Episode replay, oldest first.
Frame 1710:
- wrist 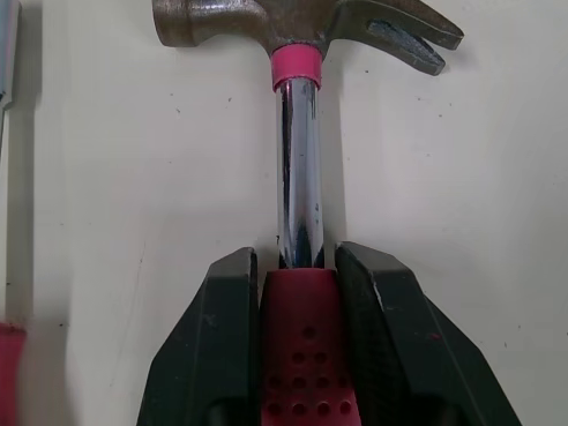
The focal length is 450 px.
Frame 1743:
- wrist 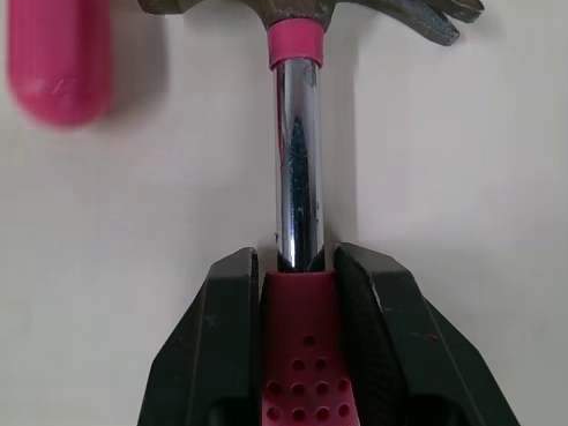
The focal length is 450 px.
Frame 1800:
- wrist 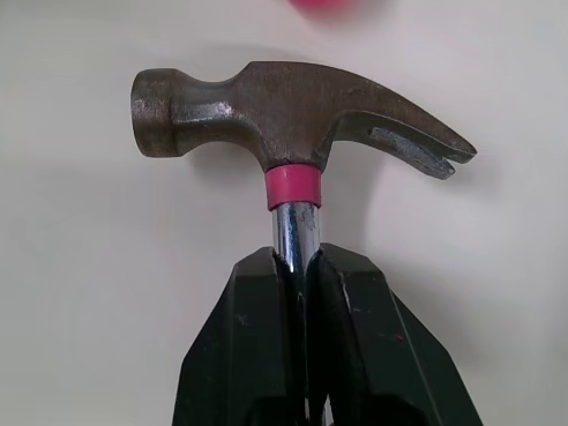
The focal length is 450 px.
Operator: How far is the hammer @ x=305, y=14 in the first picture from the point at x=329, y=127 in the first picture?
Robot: The actual distance between the hammer @ x=305, y=14 in the first picture and the point at x=329, y=127 in the first picture is close to 2.6 centimetres.
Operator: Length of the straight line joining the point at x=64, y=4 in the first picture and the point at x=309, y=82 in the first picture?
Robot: The Euclidean distance from the point at x=64, y=4 in the first picture to the point at x=309, y=82 in the first picture measures 6.9 centimetres.
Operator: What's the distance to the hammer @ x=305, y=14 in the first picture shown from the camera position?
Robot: The hammer @ x=305, y=14 in the first picture shown sits 9.9 centimetres from the camera.
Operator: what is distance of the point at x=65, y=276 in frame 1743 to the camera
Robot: From the lens, the point at x=65, y=276 in frame 1743 is about 10.2 centimetres away.
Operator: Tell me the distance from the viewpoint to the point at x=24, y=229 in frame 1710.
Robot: The point at x=24, y=229 in frame 1710 lies at roughly 9.9 centimetres from the camera.
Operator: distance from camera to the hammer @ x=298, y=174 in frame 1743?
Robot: Along the camera's viewing axis, the hammer @ x=298, y=174 in frame 1743 is 8.8 centimetres out.
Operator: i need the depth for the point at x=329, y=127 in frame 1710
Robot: Measured from the camera, the point at x=329, y=127 in frame 1710 is 11.1 centimetres away.
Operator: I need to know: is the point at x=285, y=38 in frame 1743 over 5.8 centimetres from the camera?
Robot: yep
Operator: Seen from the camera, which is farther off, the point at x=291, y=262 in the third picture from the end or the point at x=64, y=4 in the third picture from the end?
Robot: Of the point at x=291, y=262 in the third picture from the end and the point at x=64, y=4 in the third picture from the end, the camera is farther from the point at x=64, y=4 in the third picture from the end.
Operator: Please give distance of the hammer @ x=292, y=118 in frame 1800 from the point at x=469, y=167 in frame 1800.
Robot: The actual distance between the hammer @ x=292, y=118 in frame 1800 and the point at x=469, y=167 in frame 1800 is close to 4.9 centimetres.
